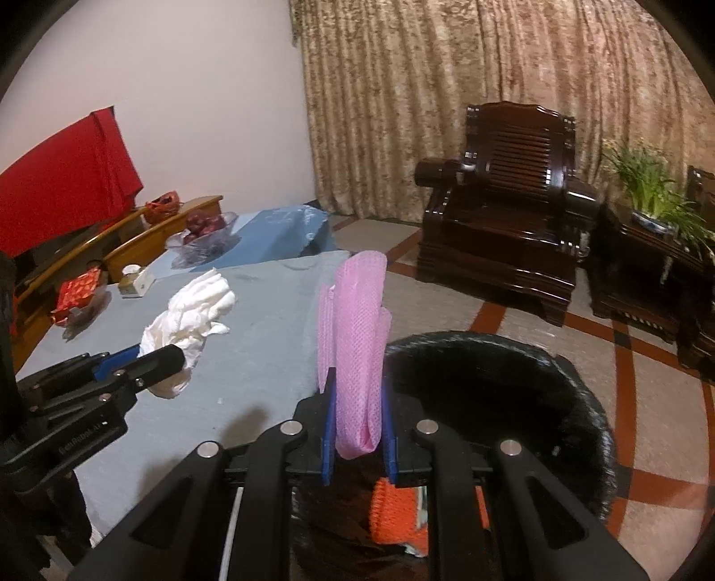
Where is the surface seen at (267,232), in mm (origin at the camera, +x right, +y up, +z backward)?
(-300, 241, -864)

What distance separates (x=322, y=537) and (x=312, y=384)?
0.18 m

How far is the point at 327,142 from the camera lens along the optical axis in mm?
2224

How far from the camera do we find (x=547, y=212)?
123.4 cm

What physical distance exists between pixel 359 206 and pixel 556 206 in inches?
65.20

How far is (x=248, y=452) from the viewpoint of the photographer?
6.8cm

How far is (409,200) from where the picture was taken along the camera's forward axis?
6.934 ft

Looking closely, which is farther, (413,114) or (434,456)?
(413,114)

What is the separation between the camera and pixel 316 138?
2.26 meters

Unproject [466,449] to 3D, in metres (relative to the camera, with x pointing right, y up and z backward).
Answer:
(0.030, -0.040, -0.064)

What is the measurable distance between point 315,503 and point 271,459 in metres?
0.20

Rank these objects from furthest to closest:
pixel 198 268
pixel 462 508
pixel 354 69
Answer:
pixel 354 69 → pixel 198 268 → pixel 462 508

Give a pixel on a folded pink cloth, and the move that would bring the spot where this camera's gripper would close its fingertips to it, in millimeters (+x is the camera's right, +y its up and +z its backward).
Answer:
[358, 348], offset (-1, 19, 21)

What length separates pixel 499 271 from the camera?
1102mm

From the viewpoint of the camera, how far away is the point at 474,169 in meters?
1.42

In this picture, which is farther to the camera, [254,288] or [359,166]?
[359,166]

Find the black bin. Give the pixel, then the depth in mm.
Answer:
(514, 384), 291 mm

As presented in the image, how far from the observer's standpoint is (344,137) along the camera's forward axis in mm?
2099

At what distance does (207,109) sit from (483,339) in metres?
2.24
